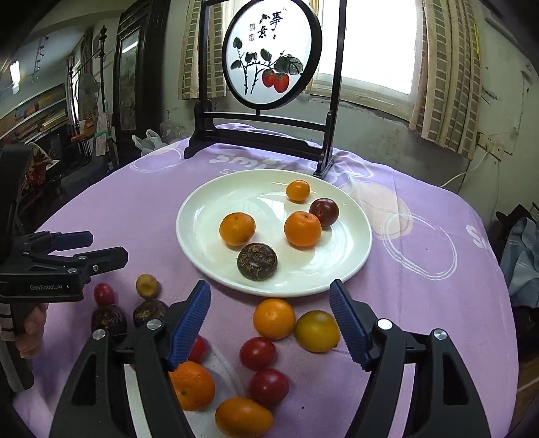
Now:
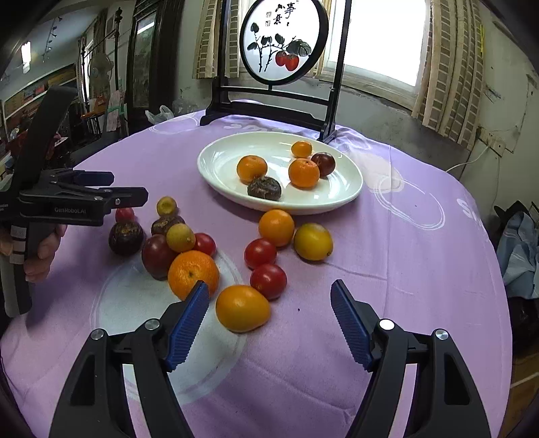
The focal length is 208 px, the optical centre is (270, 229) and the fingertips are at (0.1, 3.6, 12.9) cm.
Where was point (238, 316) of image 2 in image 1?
[239, 427]
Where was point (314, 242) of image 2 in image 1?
[318, 334]
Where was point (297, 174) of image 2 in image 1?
[296, 233]
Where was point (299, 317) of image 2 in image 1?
[304, 413]
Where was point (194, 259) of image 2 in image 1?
[186, 374]
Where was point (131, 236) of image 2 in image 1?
[113, 327]
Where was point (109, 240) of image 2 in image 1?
[91, 327]
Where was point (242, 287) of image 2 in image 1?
[240, 400]
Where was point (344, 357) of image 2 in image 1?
out of view
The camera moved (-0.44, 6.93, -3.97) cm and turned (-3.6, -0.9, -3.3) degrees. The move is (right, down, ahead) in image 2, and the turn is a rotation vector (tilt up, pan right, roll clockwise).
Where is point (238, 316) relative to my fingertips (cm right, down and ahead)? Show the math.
Same point in image 1: (239, 427)
Lens distortion: too large to triangulate
Estimated depth ≈ 13.8 cm
Right of the camera ≈ -2.3 cm
Down from the camera ≈ 6.2 cm
Offset = (right, down, depth) - fingertips = (-2.3, 6.2, 13.8) - (0.1, 3.6, 12.9) = (-2.4, 2.6, 0.9) cm
Would the fingertips close on that exact spot? no
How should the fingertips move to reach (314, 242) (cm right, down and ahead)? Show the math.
Same point in image 1: (318, 334)
Lens distortion: too large to triangulate
Estimated depth ≈ 19.6 cm
Right of the camera = (x - centre x) × depth / focal length = (314 - 270) × 19.6 / 208 = 4.1 cm
Down from the camera = (y - centre y) × depth / focal length = (242 - 229) × 19.6 / 208 = 1.2 cm
Offset = (right, down, depth) - fingertips = (4.1, 1.2, 19.6) - (0.1, 3.6, 12.9) = (4.0, -2.4, 6.7) cm
Would the fingertips close on that exact spot? no
